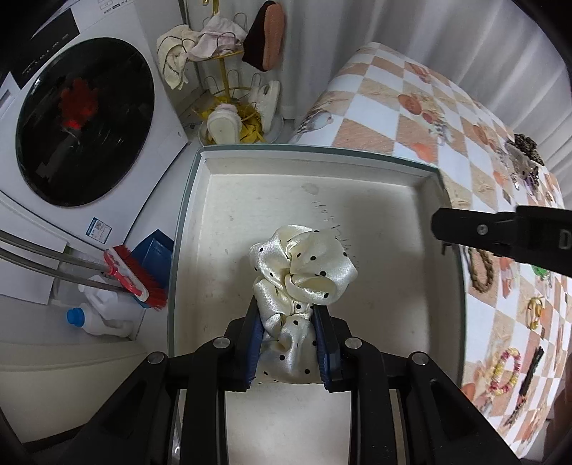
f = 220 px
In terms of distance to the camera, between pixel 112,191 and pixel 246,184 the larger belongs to pixel 112,191.
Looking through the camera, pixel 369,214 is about 18 centimeters away.
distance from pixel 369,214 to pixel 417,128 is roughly 17 centimeters
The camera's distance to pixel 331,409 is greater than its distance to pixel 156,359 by 7 centimeters.
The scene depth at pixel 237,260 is 16 centimeters.
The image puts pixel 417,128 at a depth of 23 centimeters.
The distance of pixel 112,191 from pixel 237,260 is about 70 centimeters.
